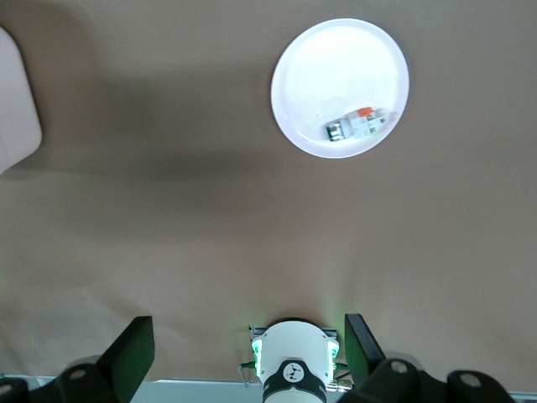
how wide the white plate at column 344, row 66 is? 18.6 cm.
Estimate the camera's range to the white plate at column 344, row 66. 43.6 cm.
